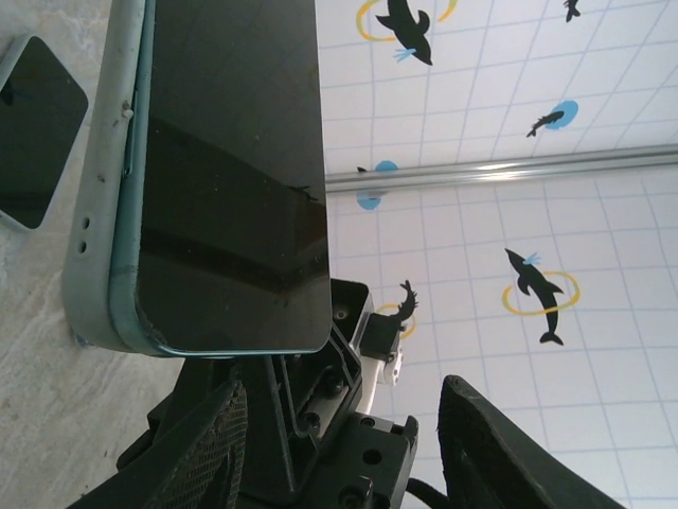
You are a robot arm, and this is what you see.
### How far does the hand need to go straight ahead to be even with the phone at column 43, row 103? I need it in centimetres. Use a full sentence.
The approach-axis offset between the TCP and the phone at column 43, row 103 is 27.6 cm.

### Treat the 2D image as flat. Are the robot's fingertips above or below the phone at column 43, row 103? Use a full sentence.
The robot's fingertips appear below the phone at column 43, row 103 in the 2D image.

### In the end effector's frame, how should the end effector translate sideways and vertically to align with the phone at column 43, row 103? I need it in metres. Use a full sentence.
Move the gripper 0.237 m to the left and 0.031 m up.

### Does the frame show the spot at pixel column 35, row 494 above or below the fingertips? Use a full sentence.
In the frame, the spot at pixel column 35, row 494 is below the fingertips.

